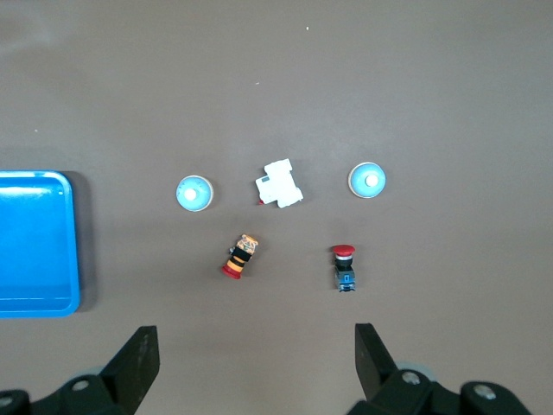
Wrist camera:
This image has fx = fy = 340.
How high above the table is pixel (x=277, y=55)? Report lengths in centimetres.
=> 0 centimeters.
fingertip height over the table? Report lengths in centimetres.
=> 45 centimeters.
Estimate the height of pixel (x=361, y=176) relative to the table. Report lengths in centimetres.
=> 3 centimeters.
